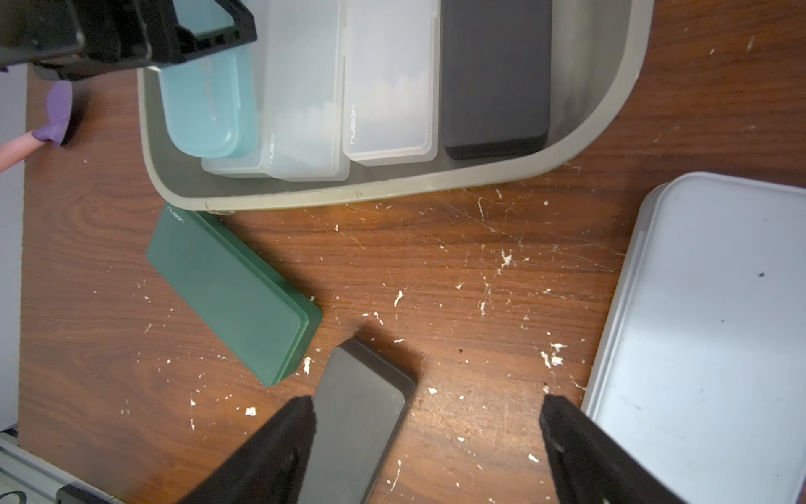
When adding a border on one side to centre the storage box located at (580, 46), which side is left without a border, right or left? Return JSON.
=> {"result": "left"}
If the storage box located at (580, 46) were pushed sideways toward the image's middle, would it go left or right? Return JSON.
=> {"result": "left"}
